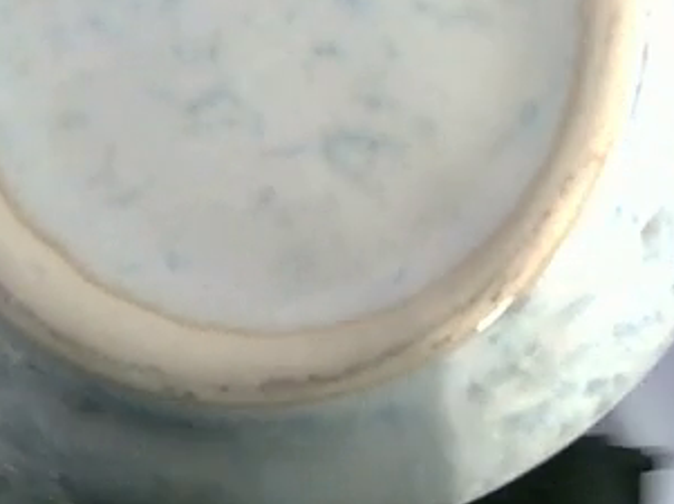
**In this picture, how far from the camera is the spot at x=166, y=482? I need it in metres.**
0.074

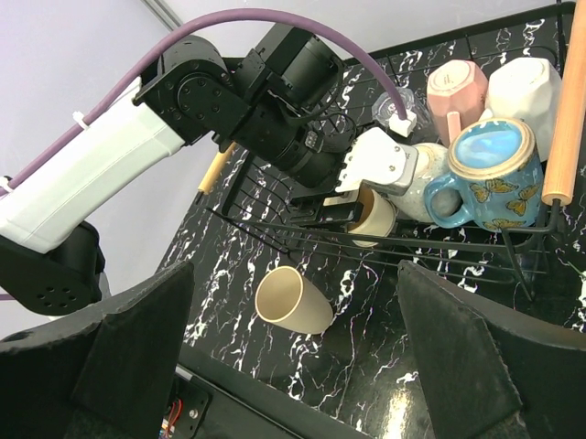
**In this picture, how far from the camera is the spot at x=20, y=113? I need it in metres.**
0.700

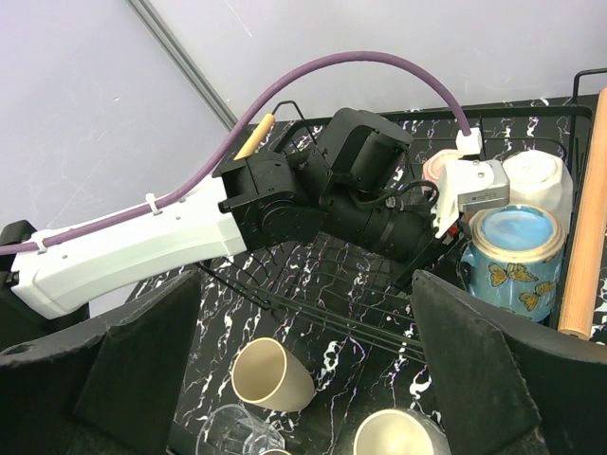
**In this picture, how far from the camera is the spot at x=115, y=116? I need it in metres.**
0.813

